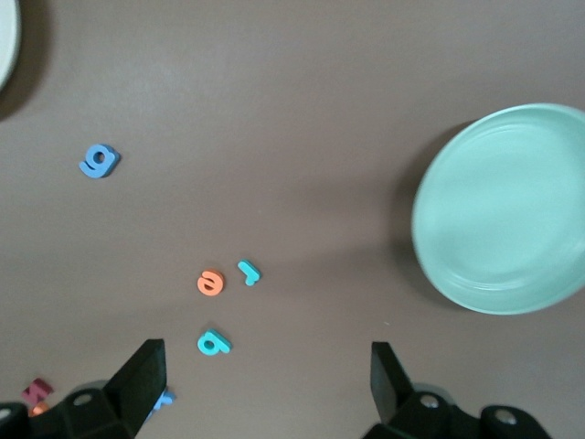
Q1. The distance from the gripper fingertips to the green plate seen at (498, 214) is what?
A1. roughly 28.5 cm

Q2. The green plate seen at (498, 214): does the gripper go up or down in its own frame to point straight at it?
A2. up

